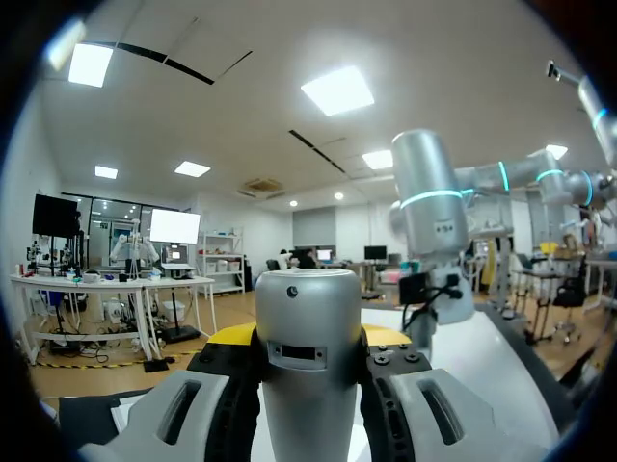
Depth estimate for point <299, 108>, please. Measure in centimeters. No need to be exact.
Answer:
205 cm.
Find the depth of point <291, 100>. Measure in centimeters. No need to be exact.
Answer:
189 cm.
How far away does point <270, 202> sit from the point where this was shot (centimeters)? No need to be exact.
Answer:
565 cm.
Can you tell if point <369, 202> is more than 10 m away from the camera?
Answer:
No.
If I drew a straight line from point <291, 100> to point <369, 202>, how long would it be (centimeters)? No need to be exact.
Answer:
415 cm.
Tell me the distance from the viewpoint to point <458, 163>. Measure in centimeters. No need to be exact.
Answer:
299 cm.
